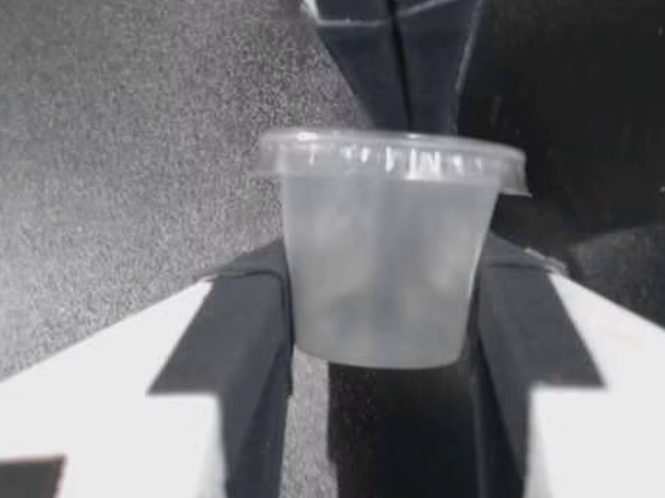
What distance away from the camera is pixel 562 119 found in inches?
6.22

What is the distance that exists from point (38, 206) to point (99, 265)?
0.023 m

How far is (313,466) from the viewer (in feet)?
0.509

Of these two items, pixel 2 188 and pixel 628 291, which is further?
pixel 2 188

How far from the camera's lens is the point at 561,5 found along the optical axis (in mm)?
165

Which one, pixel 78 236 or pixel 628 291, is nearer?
pixel 628 291

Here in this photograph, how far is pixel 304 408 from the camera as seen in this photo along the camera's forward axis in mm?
159

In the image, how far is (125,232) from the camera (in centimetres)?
18.6

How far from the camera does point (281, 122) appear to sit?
18.0 cm

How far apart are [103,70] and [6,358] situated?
0.065m

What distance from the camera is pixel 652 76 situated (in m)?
0.154

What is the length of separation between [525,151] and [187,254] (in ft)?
0.219

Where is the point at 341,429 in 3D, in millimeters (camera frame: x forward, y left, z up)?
(156, -1, -31)

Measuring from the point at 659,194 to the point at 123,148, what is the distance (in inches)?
4.22

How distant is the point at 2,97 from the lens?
21.3 centimetres

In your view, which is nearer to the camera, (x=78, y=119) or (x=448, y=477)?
(x=448, y=477)

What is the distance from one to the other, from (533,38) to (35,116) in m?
0.110

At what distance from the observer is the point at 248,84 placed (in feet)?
0.612

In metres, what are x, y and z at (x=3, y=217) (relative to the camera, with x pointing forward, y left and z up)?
(0.200, 0.070, 0.007)

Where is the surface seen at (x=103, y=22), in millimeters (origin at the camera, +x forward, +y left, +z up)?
(208, 51, 50)

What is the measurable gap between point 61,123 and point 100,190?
0.021 metres
